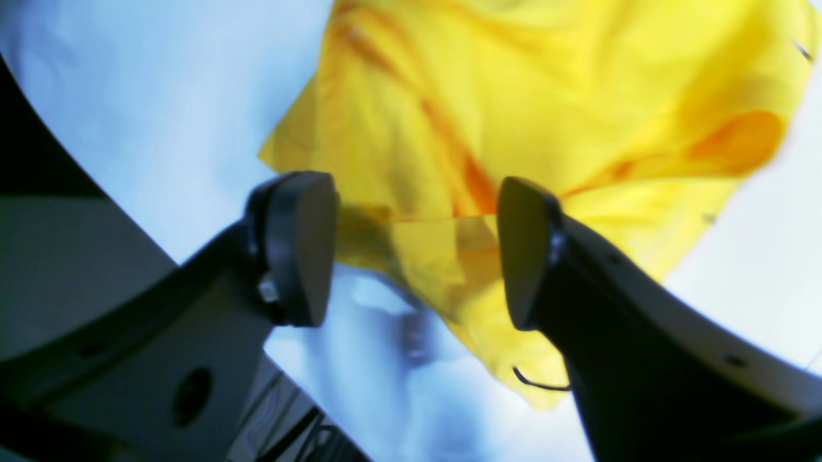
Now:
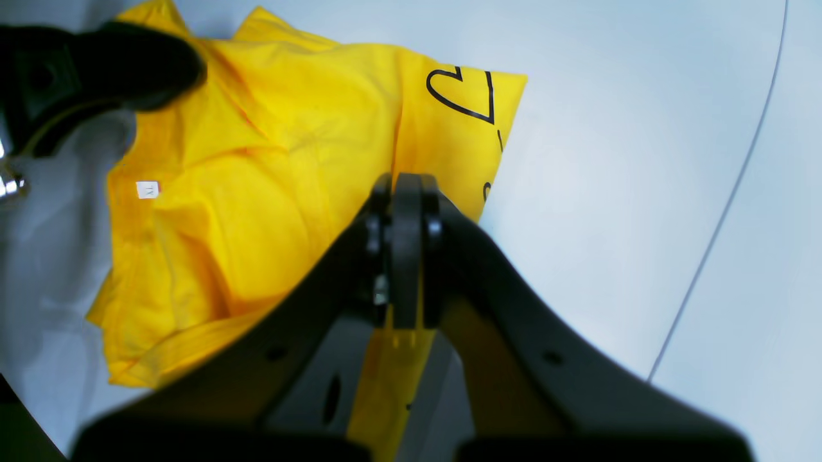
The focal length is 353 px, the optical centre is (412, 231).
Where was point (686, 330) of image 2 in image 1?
out of view
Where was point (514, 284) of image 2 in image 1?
on the gripper
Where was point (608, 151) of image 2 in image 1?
out of view
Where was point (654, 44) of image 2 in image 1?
out of view
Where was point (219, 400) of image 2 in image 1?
on the gripper
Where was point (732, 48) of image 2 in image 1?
out of view
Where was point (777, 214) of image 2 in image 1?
out of view
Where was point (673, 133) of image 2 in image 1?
out of view
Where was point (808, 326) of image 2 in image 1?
out of view
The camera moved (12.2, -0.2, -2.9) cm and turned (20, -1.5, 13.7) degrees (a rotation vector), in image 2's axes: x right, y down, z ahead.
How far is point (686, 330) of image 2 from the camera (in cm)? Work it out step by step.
In image 1: out of view, so can't triangulate
Estimated depth ≈ 18.3 cm
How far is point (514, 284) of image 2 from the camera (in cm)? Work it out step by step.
In image 1: it moves with the camera, so can't triangulate
Estimated depth ≈ 7.5 cm
